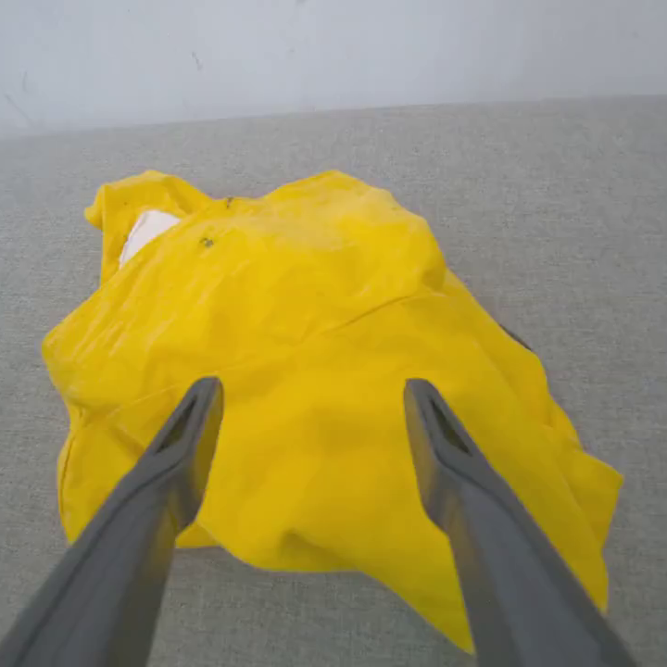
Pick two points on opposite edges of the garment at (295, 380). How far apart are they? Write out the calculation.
True size ≈ 21.2 cm
Edges: (67, 317), (612, 469)
Apparent size = √((612 − 67)² + (469 − 317)²) = 566 px
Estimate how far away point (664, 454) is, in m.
0.173
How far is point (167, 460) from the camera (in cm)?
8.3
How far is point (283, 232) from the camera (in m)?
0.169
